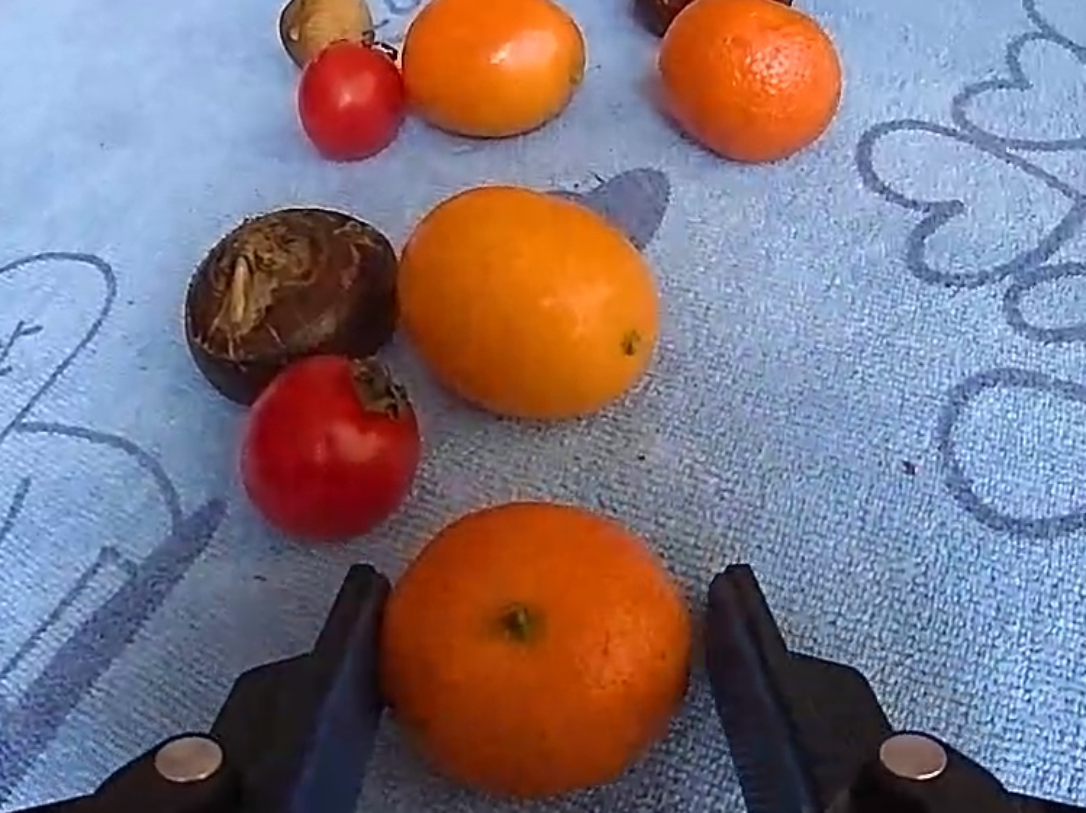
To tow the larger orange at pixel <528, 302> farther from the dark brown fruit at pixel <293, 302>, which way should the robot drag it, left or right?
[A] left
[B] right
B
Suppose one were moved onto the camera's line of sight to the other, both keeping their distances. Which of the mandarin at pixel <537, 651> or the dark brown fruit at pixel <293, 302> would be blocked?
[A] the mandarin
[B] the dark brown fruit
B
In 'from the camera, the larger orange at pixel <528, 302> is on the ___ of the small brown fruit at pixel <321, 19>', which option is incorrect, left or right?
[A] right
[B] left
B
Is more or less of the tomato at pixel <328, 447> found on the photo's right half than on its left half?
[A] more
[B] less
B
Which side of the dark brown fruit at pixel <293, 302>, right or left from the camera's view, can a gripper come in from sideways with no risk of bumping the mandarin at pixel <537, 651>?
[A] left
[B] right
A
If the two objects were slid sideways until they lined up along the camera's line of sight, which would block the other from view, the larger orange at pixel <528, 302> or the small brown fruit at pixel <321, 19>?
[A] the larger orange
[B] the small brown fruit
A
